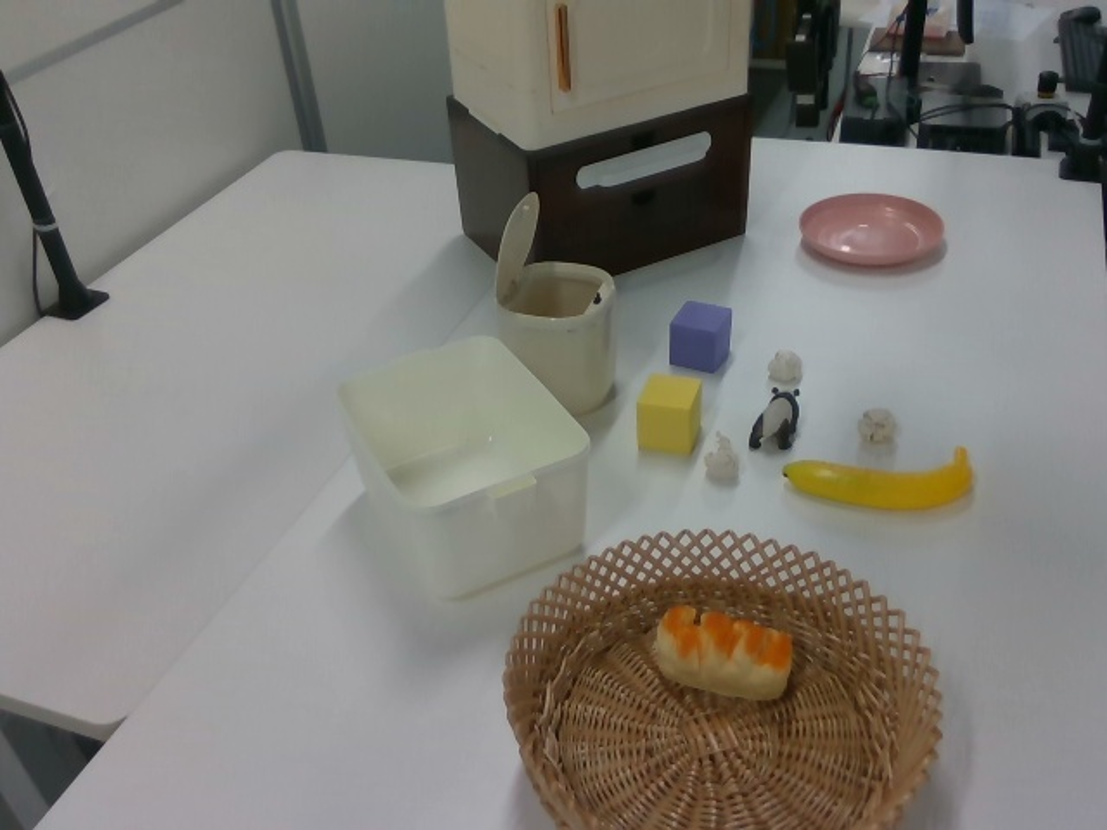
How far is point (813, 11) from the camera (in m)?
0.964
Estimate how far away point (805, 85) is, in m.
0.996
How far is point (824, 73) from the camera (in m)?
1.053
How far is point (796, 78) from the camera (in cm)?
100.2
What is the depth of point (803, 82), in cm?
99.7
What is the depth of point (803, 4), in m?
0.964
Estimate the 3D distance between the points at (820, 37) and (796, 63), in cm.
4.0
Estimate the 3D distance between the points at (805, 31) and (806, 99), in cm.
7.8
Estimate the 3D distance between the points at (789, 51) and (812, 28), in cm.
3.1
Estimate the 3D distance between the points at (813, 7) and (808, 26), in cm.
1.7
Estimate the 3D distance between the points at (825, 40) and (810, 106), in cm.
6.2
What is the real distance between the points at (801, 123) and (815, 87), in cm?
5.1
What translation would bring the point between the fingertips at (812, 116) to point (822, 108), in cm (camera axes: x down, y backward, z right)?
-1.2, -1.2, 1.3
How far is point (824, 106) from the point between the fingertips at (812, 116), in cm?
2.2
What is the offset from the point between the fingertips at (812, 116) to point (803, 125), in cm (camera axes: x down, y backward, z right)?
1.4, 1.8, -1.3
